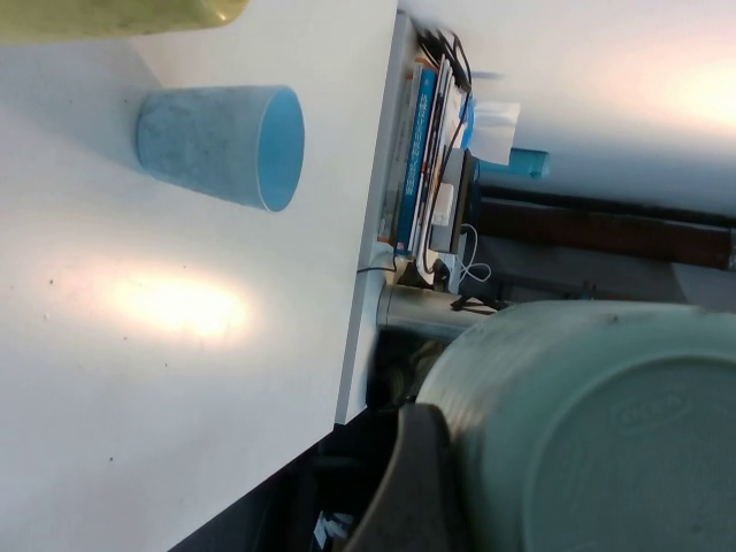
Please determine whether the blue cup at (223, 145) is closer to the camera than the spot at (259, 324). Yes
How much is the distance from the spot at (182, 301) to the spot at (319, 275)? Looks like 33.0 centimeters.
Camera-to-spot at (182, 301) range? Around 52.7 centimeters.
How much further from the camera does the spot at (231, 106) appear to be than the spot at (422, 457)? About 31.6 centimeters further away.
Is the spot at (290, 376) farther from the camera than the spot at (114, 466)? Yes
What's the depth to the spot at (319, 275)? Approximately 84.6 centimeters.
